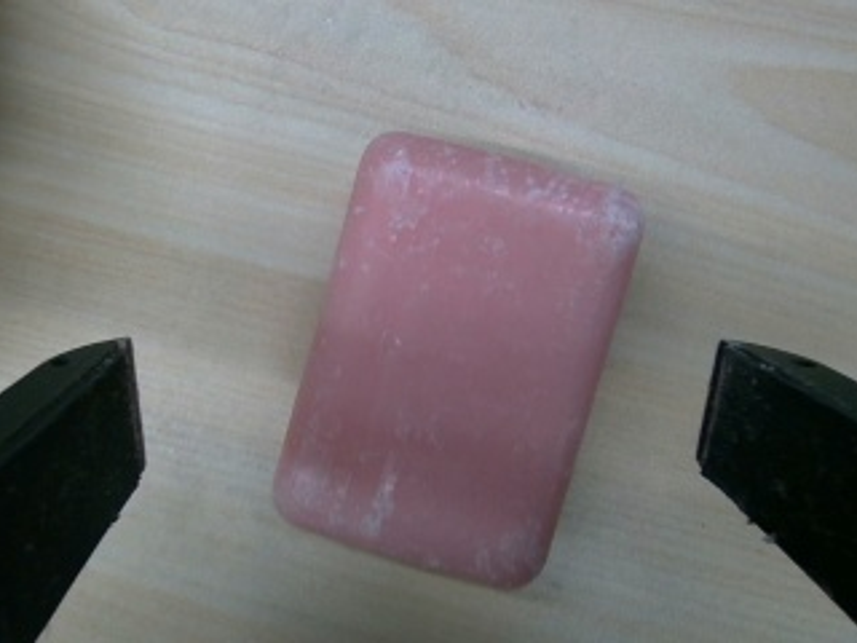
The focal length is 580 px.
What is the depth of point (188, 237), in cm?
13.7
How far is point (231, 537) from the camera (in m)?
0.137
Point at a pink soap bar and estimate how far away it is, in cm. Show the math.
Position in the image: (488, 242)
Endpoints: (398, 557), (512, 158)
Size in pixels = sqrt((512 - 398)^2 + (557 - 158)^2) = 415 px
Physical size: about 7.4 cm
Distance from the camera = focal length * physical size / size in pixels = 580 * 7.4 / 415 = 10.3 cm
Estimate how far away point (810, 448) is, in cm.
7.2
